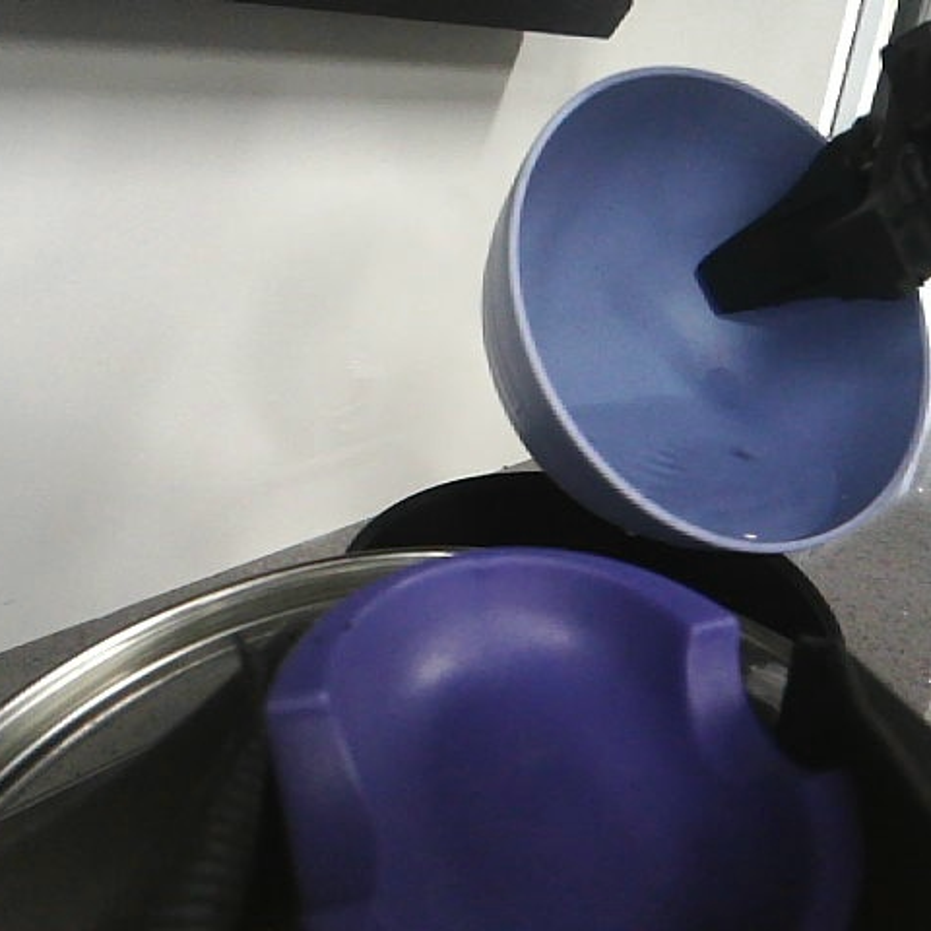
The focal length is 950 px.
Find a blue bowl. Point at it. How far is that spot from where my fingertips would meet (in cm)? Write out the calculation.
Where the fingertips would meet: pixel (560, 698), depth ≈ 11.6 cm
Blue bowl: pixel (753, 431), depth ≈ 31.8 cm
Forward = object depth - fingertip depth = 31.8 - 11.6 = 20.2 cm
Right of the fingertips ≈ 6.4 cm
Down from the fingertips ≈ -3.1 cm
Straight-line distance = √(forward² + right² + down²) = √(20.2² + 6.4² + (-3.1)²) = 21.4 cm
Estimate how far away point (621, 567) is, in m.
0.11
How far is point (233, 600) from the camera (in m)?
0.20
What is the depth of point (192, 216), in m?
0.43
